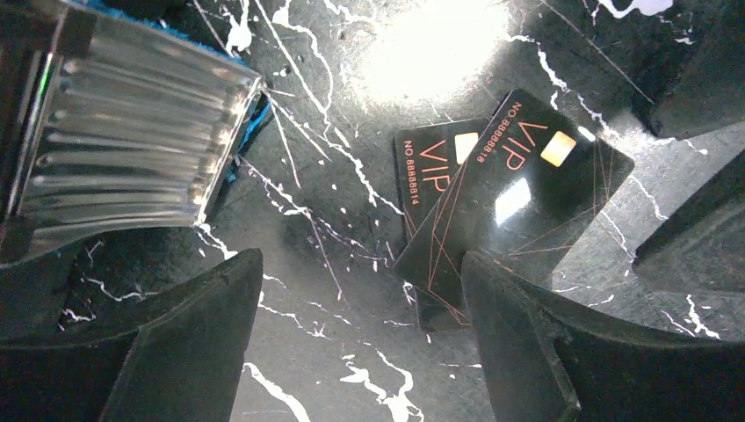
Q: Lateral shift needed to align the end effector with the card at pixel (541, 173), in inches?
A: right by 2.7
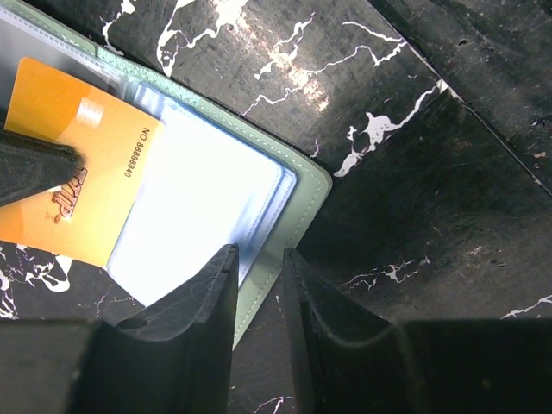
Q: Lateral shift needed to align the end effector with the orange card at pixel (66, 222), in inches?
A: left by 3.4
